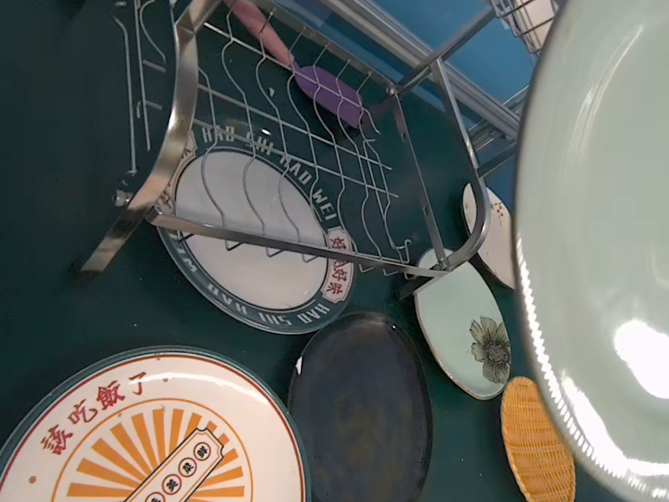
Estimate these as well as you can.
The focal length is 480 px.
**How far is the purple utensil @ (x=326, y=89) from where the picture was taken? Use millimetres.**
About 609 mm from the camera.

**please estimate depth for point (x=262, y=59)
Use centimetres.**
Approximately 58 cm.

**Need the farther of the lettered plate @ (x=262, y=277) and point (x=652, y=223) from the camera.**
It's the lettered plate @ (x=262, y=277).

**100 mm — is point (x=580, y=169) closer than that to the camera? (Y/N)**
N

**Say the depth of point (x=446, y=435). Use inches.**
Close to 20 in.

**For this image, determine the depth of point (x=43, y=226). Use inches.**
Point (x=43, y=226) sits about 14 in away.

